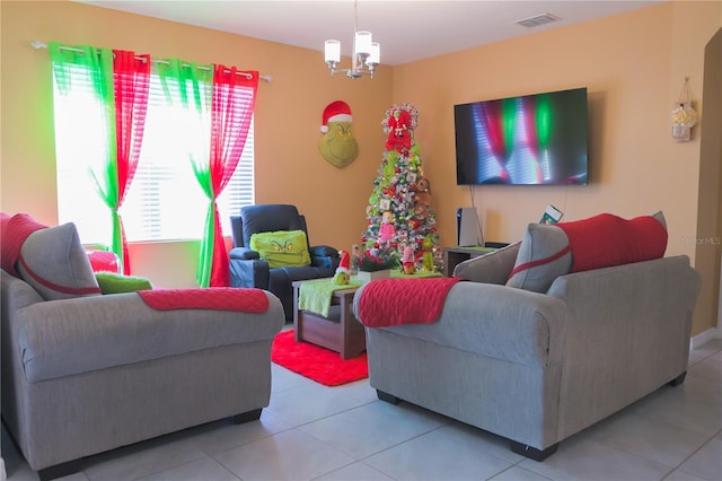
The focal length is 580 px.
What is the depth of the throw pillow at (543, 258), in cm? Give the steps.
Endpoints: (556, 225), (532, 291)
Actual span ~ 31.1 cm
Apparent span = sqrt((556 - 532)**2 + (291 - 225)**2) = 70 px
Distance = focal length * actual span / apparent span = 580 * 31.1 / 70 = 257.7 cm
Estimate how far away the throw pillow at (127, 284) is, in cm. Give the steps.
Endpoints: (97, 283), (151, 283)
Actual span ~ 24.6 cm
Apparent span = 151 - 97 = 54 px
Distance = focal length * actual span / apparent span = 580 * 24.6 / 54 = 264.2 cm
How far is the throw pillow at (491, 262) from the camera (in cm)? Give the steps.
Endpoints: (453, 275), (518, 251)
Actual span ~ 34.0 cm
Apparent span = sqrt((518 - 453)**2 + (275 - 251)**2) = 69 px
Distance = focal length * actual span / apparent span = 580 * 34.0 / 69 = 285.8 cm
